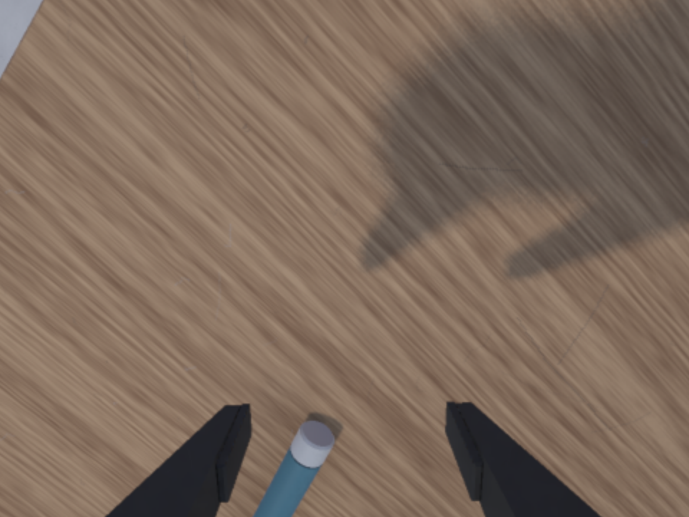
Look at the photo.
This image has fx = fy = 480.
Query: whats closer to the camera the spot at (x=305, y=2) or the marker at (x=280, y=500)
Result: the spot at (x=305, y=2)
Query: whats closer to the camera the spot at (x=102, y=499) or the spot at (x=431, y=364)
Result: the spot at (x=431, y=364)
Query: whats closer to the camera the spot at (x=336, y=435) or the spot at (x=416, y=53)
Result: the spot at (x=416, y=53)
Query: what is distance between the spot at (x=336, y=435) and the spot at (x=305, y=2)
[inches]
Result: 6.4 in
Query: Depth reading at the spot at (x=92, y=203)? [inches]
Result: 7.1 in
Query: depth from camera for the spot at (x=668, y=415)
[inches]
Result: 7.0 in
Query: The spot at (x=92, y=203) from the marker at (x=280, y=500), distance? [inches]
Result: 5.6 in
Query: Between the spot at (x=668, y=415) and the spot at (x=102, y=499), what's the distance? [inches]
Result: 10.2 in
